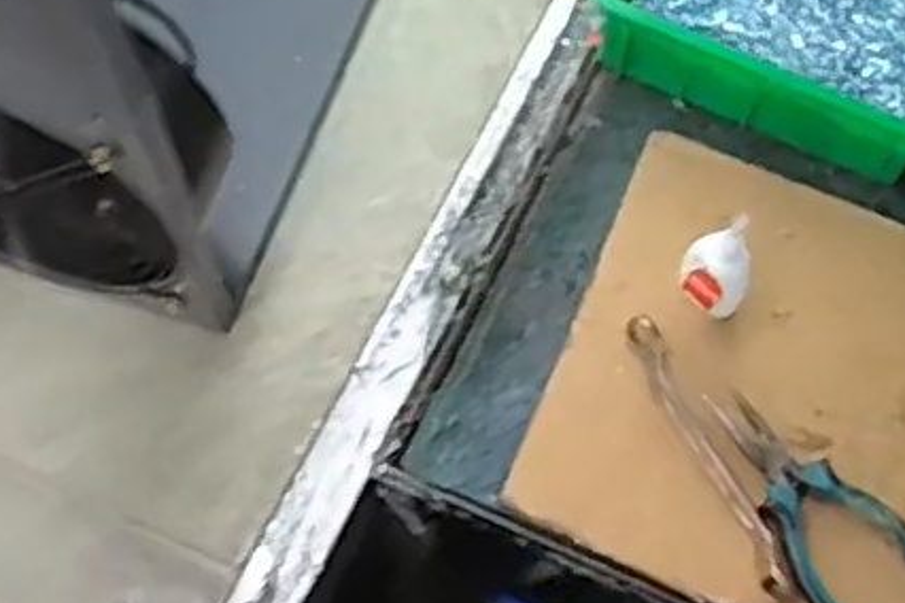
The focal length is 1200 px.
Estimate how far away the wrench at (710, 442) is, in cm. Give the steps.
Opposite edges: (634, 316), (794, 597)
Actual span across the line of sight: about 19.2 cm
Apparent span = sqrt((794 - 634)^2 + (597 - 316)^2) = 323 px
Distance = focal length * actual span / apparent span = 1200 * 19.2 / 323 = 71.3 cm
